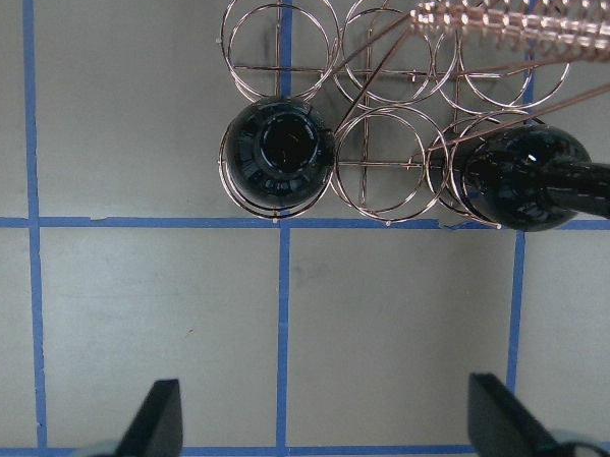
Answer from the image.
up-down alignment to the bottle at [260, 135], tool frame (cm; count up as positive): 8.9
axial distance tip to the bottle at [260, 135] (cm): 13.4
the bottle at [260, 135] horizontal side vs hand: left
